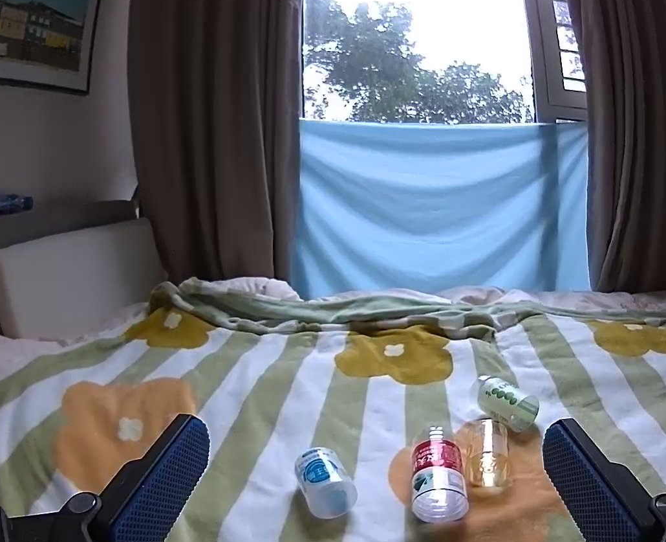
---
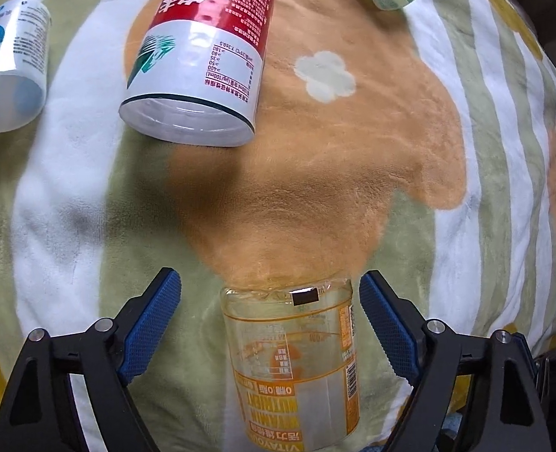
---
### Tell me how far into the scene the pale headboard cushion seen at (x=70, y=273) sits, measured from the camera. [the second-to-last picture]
89.7 cm

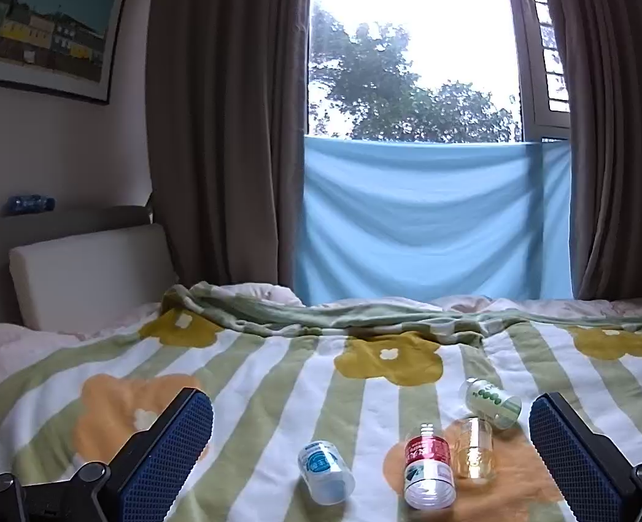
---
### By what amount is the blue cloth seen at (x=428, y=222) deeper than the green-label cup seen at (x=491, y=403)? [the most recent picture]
81.4 cm

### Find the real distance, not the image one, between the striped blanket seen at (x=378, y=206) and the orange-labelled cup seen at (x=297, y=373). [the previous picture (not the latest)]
11.1 cm

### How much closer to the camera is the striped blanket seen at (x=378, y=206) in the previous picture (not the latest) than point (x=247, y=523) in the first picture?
22.9 cm

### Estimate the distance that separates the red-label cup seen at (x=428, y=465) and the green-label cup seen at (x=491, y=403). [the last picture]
19.9 cm

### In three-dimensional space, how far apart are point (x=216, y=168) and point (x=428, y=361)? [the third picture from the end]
85.4 cm

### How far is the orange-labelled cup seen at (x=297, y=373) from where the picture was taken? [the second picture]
8.7 cm

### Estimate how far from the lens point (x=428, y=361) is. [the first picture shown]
76.5 cm

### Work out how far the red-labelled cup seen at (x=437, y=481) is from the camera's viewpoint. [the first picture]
37.9 cm

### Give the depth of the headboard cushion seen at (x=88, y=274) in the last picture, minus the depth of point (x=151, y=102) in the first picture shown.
-27.2 cm

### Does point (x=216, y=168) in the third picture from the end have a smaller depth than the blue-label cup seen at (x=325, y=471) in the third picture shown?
no

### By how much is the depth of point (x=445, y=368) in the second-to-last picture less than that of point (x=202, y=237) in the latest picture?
130.0 cm

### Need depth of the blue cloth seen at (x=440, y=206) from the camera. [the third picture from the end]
132.5 cm

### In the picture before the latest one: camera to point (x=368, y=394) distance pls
14.9 cm

